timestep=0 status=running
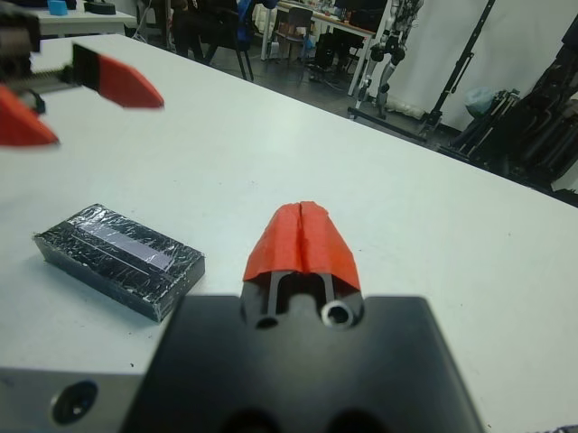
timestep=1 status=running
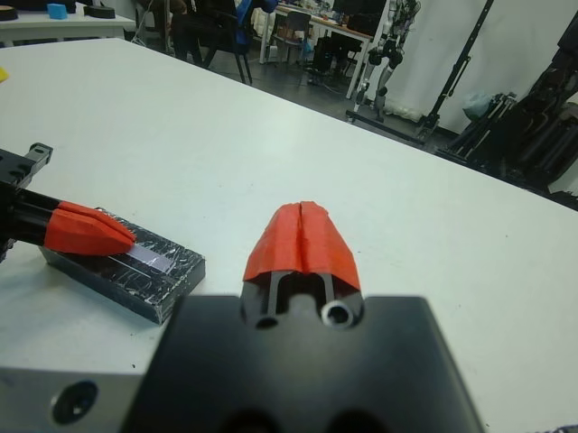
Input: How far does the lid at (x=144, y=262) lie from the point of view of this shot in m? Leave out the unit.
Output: 0.21
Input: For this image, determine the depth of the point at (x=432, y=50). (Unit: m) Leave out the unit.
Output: 2.80
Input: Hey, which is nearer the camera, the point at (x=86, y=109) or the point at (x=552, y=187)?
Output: point at (x=86, y=109)
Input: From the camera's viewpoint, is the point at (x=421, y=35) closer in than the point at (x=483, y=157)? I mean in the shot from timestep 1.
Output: No.
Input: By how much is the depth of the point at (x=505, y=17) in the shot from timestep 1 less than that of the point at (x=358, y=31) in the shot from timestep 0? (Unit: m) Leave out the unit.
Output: 0.67
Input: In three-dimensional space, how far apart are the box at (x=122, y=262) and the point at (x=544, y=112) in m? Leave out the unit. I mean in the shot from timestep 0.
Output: 2.08
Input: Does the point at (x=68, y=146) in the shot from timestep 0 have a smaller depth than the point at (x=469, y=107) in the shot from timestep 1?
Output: Yes.
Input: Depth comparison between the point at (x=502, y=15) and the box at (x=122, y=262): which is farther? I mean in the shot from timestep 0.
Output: point at (x=502, y=15)
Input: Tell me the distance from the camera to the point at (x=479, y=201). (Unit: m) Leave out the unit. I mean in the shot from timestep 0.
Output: 0.46
